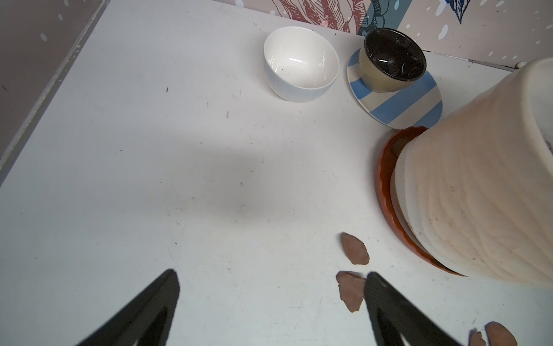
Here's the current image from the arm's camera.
range to the brown saucer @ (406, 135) from gripper tips	13.6 inches
range to the small white bowl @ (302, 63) from gripper tips	13.0 inches
range to the blue-striped plate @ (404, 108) from gripper tips	15.9 inches
range to the cream ribbed ceramic pot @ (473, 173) from gripper tips	8.4 inches
